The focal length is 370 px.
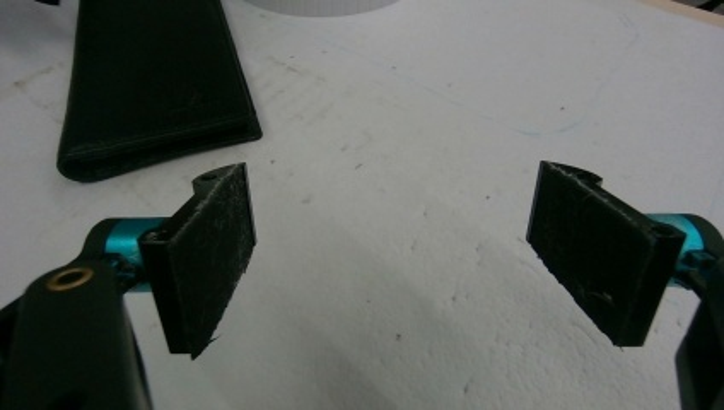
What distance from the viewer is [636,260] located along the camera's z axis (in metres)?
0.073

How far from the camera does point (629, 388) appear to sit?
129mm

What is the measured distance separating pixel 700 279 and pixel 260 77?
228 mm

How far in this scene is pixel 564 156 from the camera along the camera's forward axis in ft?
0.637

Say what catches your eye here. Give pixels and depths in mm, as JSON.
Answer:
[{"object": "wallet", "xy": [145, 77], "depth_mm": 205}]

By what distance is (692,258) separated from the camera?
7.5cm

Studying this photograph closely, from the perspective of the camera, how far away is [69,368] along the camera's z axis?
0.048 m

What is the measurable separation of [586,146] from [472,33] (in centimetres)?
12.0

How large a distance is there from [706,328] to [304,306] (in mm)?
118

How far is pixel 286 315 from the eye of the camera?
144 millimetres

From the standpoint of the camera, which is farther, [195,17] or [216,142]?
[195,17]

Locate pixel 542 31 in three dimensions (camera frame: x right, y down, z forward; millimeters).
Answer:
(130, -125, 266)

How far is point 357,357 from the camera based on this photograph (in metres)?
0.135

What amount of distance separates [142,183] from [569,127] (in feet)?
0.751

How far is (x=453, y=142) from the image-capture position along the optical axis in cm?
20.0

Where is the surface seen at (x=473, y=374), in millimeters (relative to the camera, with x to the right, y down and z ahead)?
(40, 61, 132)

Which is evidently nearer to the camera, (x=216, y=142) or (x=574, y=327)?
(x=574, y=327)

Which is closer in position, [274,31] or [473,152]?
[473,152]
